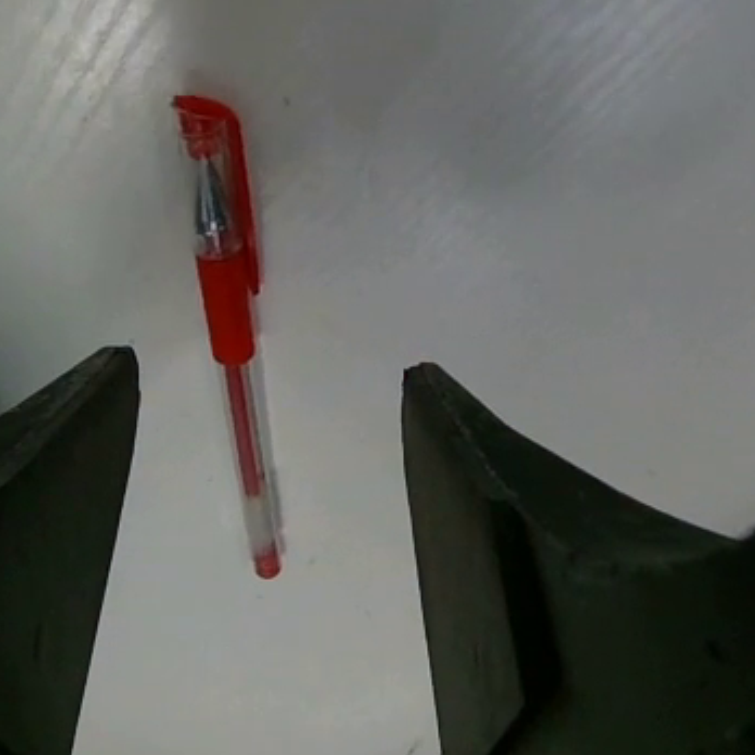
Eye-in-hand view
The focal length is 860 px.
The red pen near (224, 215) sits 1.8 inches from the gripper's fingertips.
